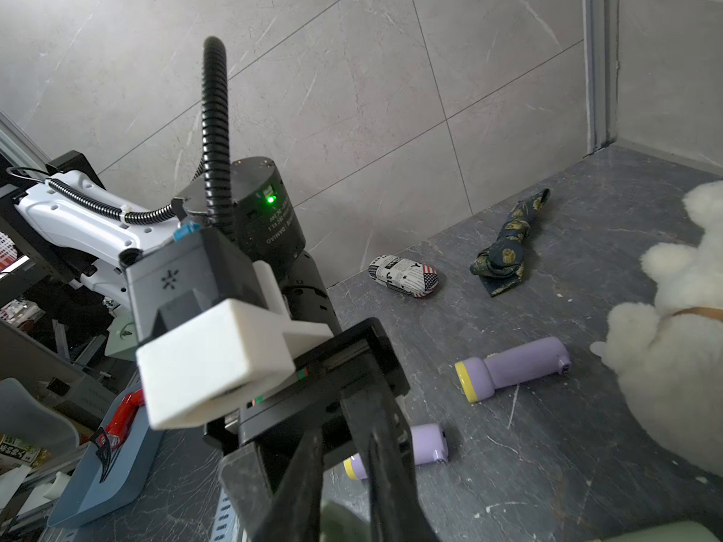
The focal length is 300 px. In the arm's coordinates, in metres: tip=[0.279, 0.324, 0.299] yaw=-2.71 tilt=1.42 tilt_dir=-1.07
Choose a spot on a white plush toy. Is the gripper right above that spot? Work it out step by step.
White plush toy: pixel (707, 367)
Where the gripper would land: below the picture
Error right in the picture ≈ 0.197 m
Error up in the picture ≈ 0.093 m
Picture right, in the arm's axes = (cos(yaw), sin(yaw)) = (cos(-2.71), sin(-2.71)) = (-0.908, -0.418)
Picture up, in the arm's axes = (-sin(yaw), cos(yaw)) = (0.418, -0.908)
Move = error right · picture right + error up · picture up = 0.197 · (-0.908, -0.418) + 0.093 · (0.418, -0.908) = (-0.140, -0.167) m
New position = tip + move = (0.279, 0.324) + (-0.140, -0.167) = (0.139, 0.157) m
Distance to move = √((-0.140)² + (-0.167)²) = 0.218 m
Lined up (within 0.02 m)? 0.218 ≥ 0.02, so no
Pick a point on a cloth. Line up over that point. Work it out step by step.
Cloth: pixel (499, 267)
Where the gripper would land: below the picture
Error right in the picture ≈ 0.134 m
Error up in the picture ≈ 0.342 m
Picture right, in the arm's axes = (cos(yaw), sin(yaw)) = (cos(-2.71), sin(-2.71)) = (-0.908, -0.418)
Picture up, in the arm's axes = (-sin(yaw), cos(yaw)) = (0.418, -0.908)
Move = error right · picture right + error up · picture up = 0.134 · (-0.908, -0.418) + 0.342 · (0.418, -0.908) = (0.021, -0.367) m
New position = tip + move = (0.279, 0.324) + (0.021, -0.367) = (0.300, -0.043) m
Distance to move = √(0.021² + (-0.367)²) = 0.368 m
Lined up already (within 0.02 m)? 0.368 ≥ 0.02, so no
